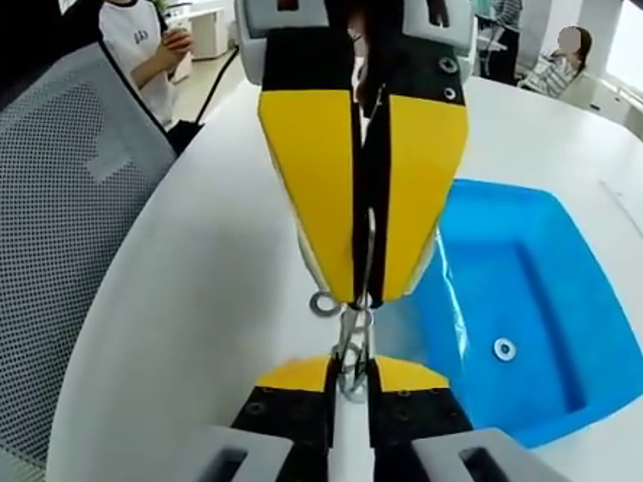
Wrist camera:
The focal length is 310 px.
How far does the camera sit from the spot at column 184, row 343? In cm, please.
Roughly 16.1 centimetres from the viewpoint.
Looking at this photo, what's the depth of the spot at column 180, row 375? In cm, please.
Roughly 14.7 centimetres from the viewpoint.
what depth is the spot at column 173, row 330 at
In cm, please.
Somewhere near 16.6 centimetres.
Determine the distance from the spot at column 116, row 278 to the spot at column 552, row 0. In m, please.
Roughly 4.937 metres in a straight line.
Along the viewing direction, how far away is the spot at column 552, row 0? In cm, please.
Somewhere near 220.7 centimetres.
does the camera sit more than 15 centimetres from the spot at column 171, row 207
yes
